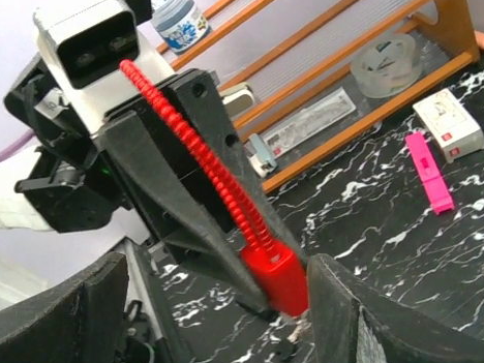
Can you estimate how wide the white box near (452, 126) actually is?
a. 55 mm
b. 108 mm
a.
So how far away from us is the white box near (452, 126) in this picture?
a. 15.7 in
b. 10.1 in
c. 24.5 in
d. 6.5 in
c.
